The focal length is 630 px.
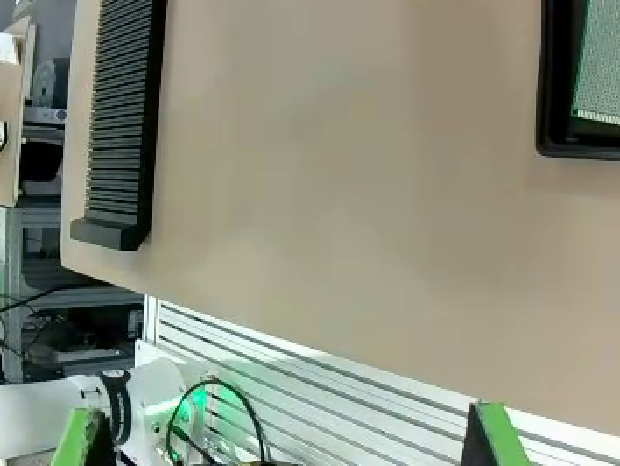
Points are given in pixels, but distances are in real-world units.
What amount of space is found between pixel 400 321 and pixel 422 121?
180 millimetres

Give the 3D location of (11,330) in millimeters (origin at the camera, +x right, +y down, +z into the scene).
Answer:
(-975, 319, 1889)

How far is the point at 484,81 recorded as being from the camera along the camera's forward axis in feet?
1.65

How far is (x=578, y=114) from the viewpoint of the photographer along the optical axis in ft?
1.42

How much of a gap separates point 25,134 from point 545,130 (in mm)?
1864

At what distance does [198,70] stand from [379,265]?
381 millimetres

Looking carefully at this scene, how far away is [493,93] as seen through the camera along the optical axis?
0.50 m

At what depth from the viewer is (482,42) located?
50.2 cm

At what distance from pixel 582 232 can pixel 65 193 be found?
908 millimetres

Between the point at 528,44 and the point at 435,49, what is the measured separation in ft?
0.30

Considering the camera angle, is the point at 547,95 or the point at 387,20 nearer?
the point at 547,95

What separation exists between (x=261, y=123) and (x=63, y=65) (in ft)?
6.72

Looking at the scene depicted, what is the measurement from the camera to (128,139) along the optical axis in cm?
87.6

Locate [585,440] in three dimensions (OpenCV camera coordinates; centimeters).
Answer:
(28.1, 20.7, 57.3)

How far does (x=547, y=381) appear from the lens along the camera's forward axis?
0.46 m

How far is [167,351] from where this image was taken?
1117 mm

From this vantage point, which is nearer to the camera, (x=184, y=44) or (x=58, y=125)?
(x=184, y=44)

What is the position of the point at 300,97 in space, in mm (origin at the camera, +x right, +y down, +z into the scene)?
(-9, -144, 659)

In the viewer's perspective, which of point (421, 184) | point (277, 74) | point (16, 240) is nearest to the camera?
point (421, 184)

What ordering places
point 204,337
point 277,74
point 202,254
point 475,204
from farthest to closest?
point 204,337 → point 202,254 → point 277,74 → point 475,204

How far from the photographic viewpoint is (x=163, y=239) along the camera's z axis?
0.84 meters

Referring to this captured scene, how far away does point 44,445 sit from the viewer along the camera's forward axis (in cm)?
85.9

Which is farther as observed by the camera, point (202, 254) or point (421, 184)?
point (202, 254)
